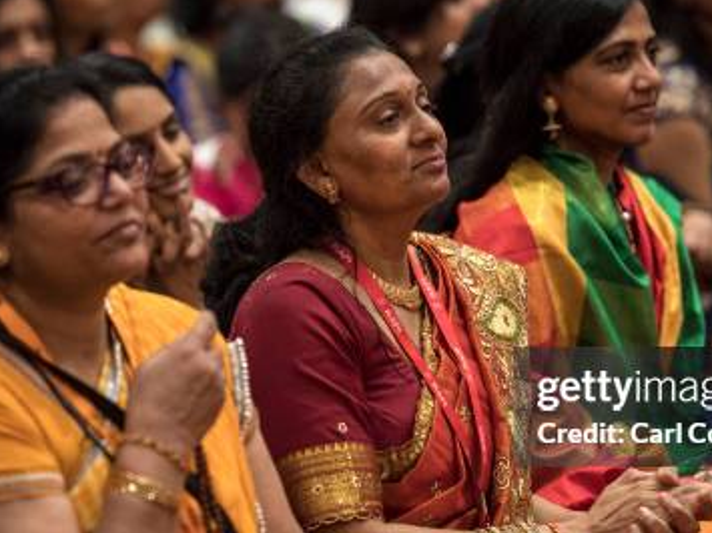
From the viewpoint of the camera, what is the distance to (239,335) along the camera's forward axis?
361 cm

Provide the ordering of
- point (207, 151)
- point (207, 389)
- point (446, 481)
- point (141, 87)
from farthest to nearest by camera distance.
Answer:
point (207, 151) → point (141, 87) → point (446, 481) → point (207, 389)

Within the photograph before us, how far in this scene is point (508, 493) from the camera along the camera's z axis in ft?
12.3

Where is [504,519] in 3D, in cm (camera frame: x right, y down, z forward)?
(26, 45, 373)

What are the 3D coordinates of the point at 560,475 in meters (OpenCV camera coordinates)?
(0.40, 0.41, 4.10)

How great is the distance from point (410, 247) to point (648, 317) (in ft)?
2.86

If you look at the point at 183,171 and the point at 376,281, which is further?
the point at 183,171

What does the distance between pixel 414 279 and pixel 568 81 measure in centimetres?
96

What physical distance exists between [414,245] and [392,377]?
1.27 feet

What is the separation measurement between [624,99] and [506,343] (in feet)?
3.10

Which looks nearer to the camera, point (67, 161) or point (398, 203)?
point (67, 161)

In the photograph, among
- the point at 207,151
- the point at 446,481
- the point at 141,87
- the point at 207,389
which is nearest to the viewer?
the point at 207,389

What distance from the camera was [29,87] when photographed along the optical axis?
305 centimetres

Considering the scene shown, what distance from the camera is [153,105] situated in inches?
174

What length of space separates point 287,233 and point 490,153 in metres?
0.99

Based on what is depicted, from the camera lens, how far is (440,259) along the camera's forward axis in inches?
156

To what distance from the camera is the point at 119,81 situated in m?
4.40

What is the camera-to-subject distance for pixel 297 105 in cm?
377

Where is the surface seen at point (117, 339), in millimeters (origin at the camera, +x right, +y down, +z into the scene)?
(-362, 111, 3190)

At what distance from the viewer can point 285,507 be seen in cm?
330

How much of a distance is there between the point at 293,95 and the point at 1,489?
1.16 m

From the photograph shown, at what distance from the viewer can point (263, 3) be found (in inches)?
337

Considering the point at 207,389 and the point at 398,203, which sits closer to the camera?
the point at 207,389
